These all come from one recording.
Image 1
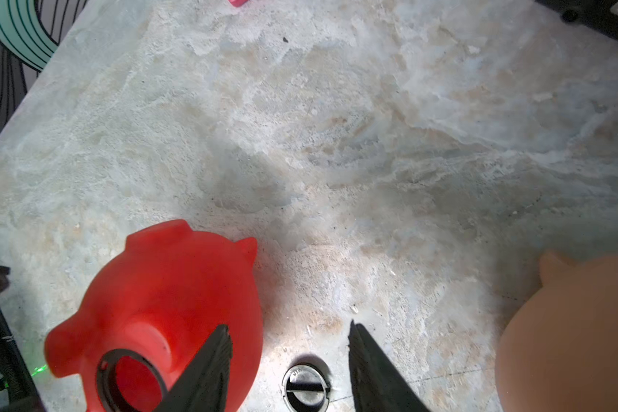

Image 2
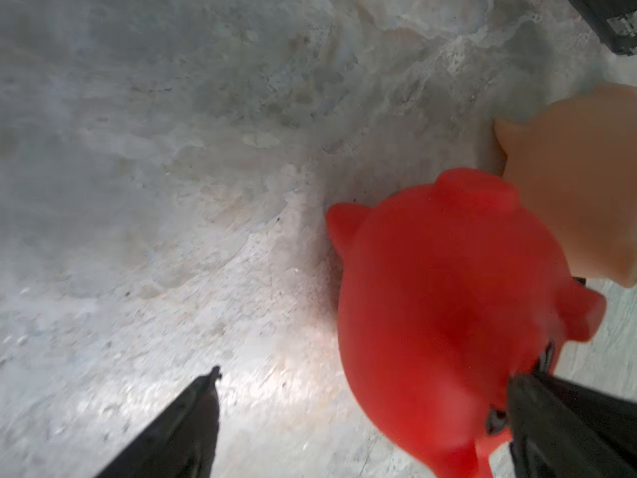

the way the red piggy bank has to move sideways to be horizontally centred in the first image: right.
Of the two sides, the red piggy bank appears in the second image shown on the right.
